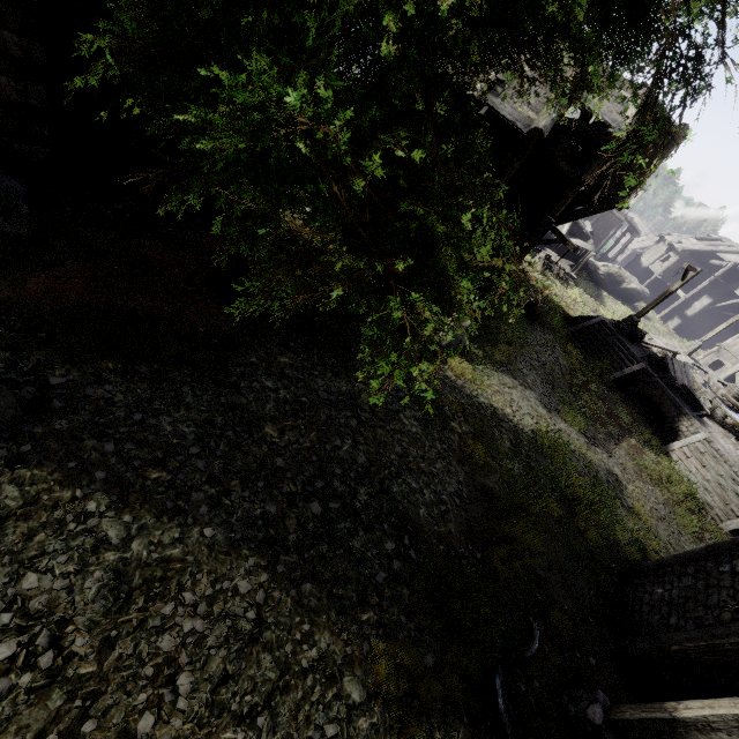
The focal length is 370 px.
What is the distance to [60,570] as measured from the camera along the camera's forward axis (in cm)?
440

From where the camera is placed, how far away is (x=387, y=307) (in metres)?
2.55

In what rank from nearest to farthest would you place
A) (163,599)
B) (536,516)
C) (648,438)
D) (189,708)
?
(189,708), (163,599), (536,516), (648,438)

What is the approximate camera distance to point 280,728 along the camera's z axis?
14.4 ft

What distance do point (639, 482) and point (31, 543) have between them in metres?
18.1

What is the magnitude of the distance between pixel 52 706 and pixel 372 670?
144 inches

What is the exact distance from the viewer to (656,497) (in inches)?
579

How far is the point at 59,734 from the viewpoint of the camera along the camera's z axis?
3.57 m

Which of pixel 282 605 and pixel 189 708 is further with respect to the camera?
pixel 282 605

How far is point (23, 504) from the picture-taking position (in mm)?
4672

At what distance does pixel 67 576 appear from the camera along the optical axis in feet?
14.4

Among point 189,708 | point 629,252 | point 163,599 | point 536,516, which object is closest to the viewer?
point 189,708

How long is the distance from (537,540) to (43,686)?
9.01 meters

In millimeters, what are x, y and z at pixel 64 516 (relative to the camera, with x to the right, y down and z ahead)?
(-3933, 1896, 4758)

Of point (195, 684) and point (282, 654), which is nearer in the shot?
point (195, 684)

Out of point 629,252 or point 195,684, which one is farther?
point 629,252

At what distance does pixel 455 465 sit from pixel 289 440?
446cm

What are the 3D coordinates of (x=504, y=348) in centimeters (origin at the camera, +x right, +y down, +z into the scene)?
(600, -95, 1648)

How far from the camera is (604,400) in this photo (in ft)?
60.9

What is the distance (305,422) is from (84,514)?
3874mm

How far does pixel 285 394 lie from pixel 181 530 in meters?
3.48

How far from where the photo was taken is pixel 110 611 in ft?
14.3

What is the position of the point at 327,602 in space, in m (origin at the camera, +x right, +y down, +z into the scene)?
(-0.64, 3.55, 5.63)
